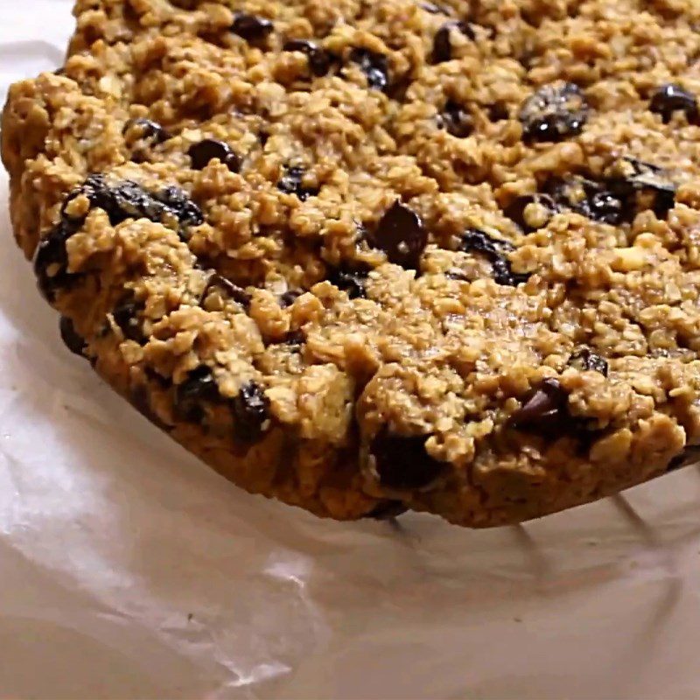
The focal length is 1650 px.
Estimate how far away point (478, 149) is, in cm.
25.0
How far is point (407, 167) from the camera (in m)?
0.25
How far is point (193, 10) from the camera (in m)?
0.26
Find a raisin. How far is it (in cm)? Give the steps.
Location: (589, 199)
Opposite edges: (546, 184), (628, 213)
Apparent size = sqrt((628 - 546)^2 + (213 - 184)^2) = 87 px
Actual size ≈ 1.3 cm
Depth = focal length * actual size / apparent size = 1650 * 1.3 / 87 = 24.7 cm
